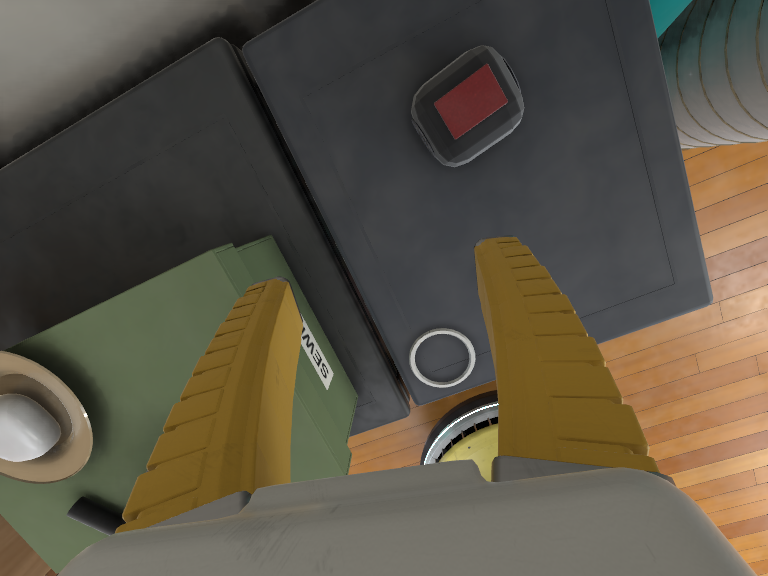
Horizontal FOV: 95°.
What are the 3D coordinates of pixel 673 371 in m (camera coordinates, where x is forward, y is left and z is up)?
(0.973, -0.805, -0.232)

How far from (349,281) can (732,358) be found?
1156mm

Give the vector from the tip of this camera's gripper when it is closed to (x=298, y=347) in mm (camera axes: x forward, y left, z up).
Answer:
(-14, 38, -27)

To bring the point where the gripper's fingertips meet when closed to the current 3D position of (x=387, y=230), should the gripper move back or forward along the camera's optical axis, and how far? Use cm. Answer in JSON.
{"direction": "forward", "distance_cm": 16.0}

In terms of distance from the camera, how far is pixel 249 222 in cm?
34.5

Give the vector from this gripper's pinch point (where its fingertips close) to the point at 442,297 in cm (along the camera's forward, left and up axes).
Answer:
(17.6, -5.7, -1.0)

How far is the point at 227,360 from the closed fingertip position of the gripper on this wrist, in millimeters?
82

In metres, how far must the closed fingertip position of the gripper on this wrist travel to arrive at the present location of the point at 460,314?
0.197

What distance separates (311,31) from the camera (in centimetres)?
28.6

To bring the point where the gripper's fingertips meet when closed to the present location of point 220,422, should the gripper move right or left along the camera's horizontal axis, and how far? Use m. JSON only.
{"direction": "left", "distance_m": 0.039}

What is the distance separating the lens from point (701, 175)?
82.5 cm

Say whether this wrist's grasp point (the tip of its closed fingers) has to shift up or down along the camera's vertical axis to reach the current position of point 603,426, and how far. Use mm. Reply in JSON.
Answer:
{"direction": "down", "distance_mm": 25}

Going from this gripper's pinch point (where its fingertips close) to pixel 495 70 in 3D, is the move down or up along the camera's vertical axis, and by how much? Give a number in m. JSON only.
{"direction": "up", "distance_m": 0.153}

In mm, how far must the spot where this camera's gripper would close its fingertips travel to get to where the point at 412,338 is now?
199

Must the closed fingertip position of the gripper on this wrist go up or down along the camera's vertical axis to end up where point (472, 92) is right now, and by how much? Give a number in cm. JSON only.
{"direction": "up", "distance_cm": 13.9}

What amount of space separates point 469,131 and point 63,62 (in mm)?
363

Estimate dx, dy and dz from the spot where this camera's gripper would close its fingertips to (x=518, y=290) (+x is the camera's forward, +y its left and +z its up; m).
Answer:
(-0.058, -0.042, -0.001)

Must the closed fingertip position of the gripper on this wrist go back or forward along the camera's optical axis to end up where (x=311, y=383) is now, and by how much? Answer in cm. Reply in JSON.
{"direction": "forward", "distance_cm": 12.5}

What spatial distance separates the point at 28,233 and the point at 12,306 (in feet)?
0.304

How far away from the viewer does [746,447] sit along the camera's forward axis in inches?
40.44
